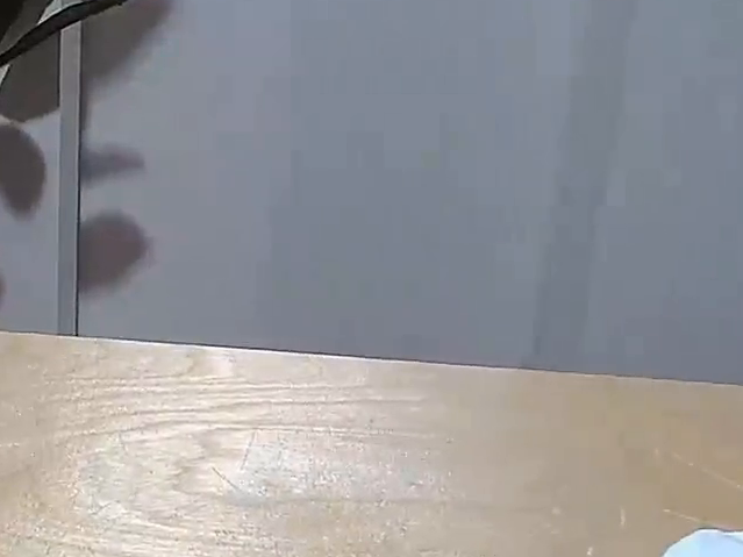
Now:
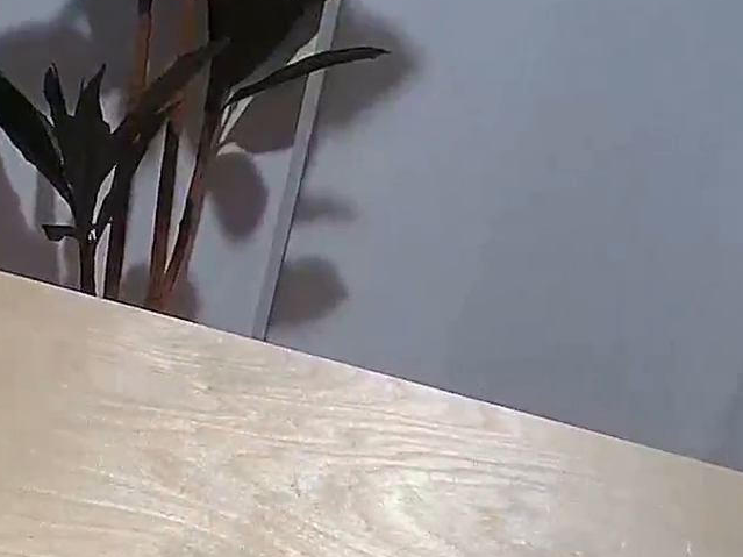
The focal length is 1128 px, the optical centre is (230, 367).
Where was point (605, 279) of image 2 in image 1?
[396, 184]
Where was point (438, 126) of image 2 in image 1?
[202, 62]
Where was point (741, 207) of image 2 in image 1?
[513, 90]
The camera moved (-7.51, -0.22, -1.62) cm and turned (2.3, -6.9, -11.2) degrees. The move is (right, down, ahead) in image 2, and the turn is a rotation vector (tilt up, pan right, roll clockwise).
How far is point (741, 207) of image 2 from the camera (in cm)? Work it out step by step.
Match in image 1: (513, 90)
Lens distortion: too large to triangulate
Estimated depth: about 176.1 cm
